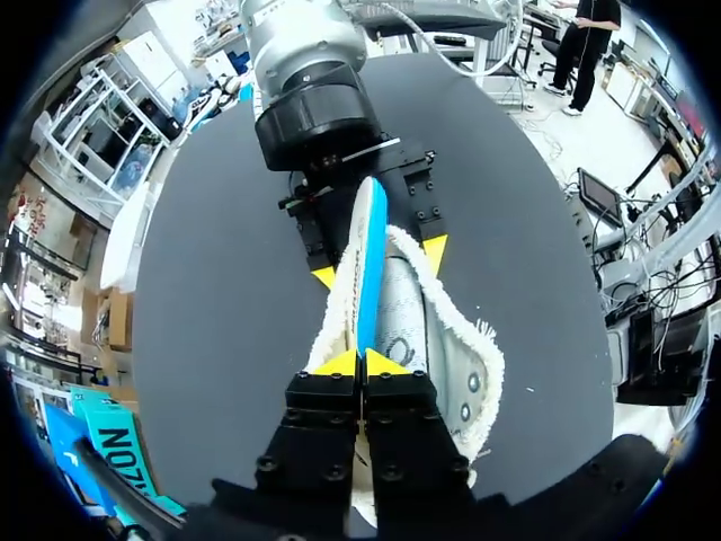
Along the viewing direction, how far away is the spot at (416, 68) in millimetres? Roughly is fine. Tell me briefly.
Looks like 333 mm.
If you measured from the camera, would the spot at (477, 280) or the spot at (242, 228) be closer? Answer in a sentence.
The spot at (477, 280) is closer.
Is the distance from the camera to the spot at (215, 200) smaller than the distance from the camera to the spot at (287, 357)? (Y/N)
N
